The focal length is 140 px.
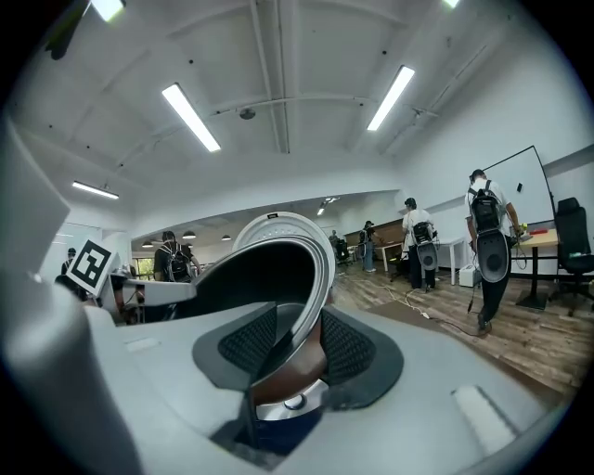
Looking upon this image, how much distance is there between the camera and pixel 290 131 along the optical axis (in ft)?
7.83

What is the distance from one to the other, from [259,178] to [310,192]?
3.941ft

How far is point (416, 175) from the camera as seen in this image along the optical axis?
2453mm

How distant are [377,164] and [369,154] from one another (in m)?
0.32

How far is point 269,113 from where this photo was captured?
200.1 centimetres

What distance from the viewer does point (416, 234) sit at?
74.88 inches

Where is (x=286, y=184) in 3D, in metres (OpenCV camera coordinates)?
(-0.308, -1.140, 2.989)

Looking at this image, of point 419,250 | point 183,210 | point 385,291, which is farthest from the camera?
point 183,210

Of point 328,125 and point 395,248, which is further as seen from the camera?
point 395,248

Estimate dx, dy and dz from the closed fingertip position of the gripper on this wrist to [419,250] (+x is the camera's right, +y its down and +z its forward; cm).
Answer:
(191.9, 18.0, 175.3)

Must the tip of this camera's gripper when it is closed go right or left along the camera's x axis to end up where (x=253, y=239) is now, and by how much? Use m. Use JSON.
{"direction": "left", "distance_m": 0.116}

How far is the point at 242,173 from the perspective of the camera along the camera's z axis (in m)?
2.97

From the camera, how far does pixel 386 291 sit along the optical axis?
7.396 ft

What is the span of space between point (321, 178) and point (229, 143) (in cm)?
218.6

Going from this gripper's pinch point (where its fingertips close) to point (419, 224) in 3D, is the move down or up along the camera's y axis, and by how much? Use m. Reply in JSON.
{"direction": "up", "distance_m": 0.237}

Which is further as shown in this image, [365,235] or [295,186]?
[365,235]

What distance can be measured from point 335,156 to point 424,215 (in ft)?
7.54

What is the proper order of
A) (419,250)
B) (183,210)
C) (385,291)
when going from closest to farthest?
(419,250), (385,291), (183,210)

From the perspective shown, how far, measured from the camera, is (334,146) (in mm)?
3017

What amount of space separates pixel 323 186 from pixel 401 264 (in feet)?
8.35

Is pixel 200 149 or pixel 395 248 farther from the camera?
pixel 395 248

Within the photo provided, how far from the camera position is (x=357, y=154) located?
9.941ft

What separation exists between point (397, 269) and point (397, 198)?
70.24 inches

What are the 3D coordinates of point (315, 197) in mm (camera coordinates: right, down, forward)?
(321, -833, 2962)

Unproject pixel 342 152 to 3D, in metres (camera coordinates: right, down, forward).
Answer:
(1.033, -2.013, 3.035)

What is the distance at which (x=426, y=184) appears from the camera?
2.25 metres

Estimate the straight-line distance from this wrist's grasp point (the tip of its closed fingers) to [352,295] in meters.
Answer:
2.85
